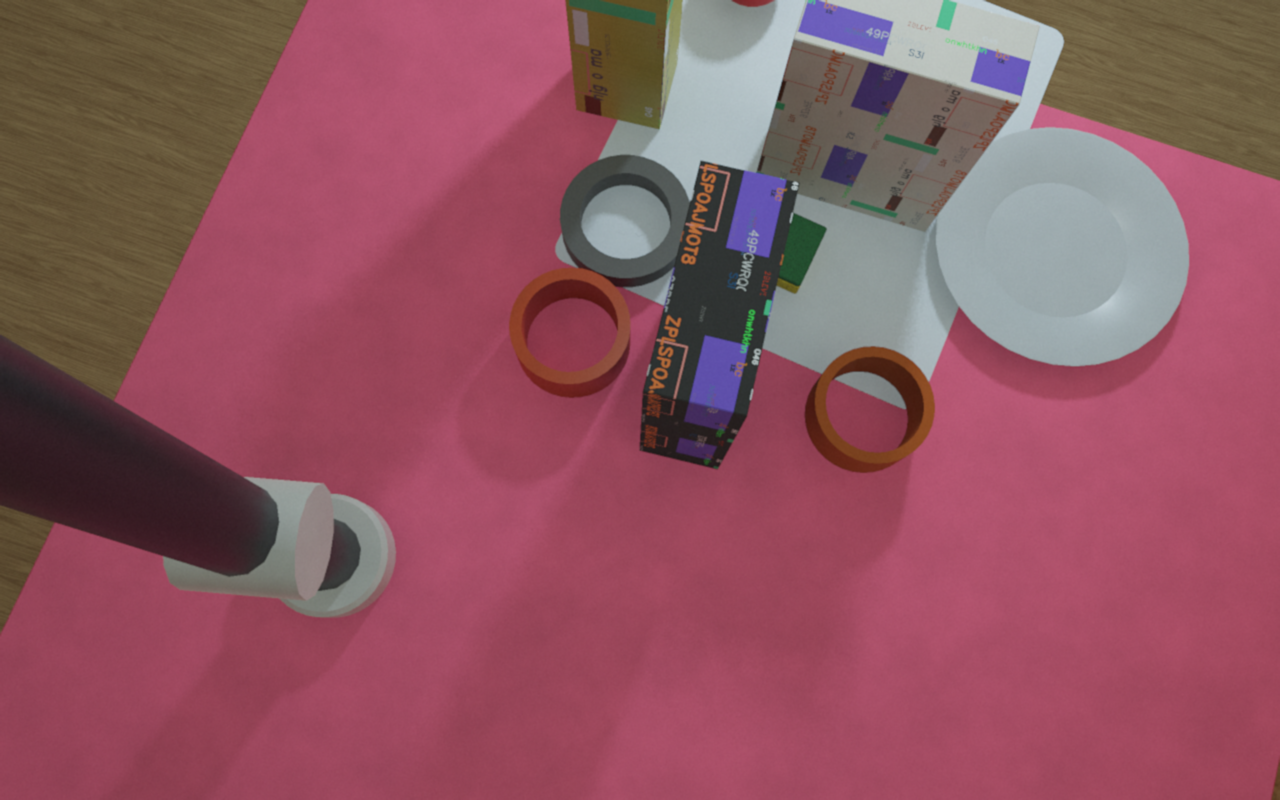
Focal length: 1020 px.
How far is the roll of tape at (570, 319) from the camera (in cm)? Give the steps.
Real size ≈ 10.2 cm
Opposite edges: (570, 268), (570, 397)
Apparent size = 397 − 268 = 129 px
Distance = focal length × real size / apparent size = 1020 × 10.2 / 129 = 80.7 cm
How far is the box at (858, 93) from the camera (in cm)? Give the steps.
Real size ≈ 15.1 cm
Opposite edges: (784, 72), (997, 133)
Apparent size = √((997 − 784)² + (133 − 72)²) = 222 px
Distance = focal length × real size / apparent size = 1020 × 15.1 / 222 = 69.4 cm
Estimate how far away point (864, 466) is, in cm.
79.5
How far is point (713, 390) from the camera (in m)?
0.621
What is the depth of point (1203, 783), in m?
0.776
